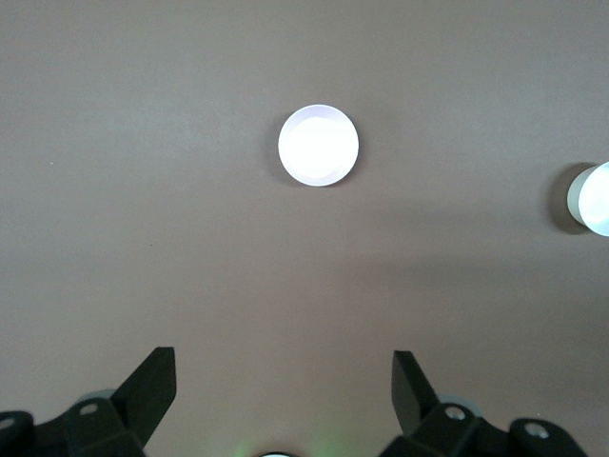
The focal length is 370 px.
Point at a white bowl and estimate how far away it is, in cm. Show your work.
Position in the image: (592, 198)
Opposite edges: (587, 168), (587, 228)
Apparent size = 228 − 168 = 60 px
Actual size ≈ 9.1 cm
Distance from the camera = focal length × actual size / apparent size = 370 × 9.1 / 60 = 56.1 cm
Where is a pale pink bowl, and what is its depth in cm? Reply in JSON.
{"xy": [319, 145], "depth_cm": 58.7}
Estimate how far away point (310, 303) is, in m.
0.64
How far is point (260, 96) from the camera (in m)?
0.58
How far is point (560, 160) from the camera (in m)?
0.59
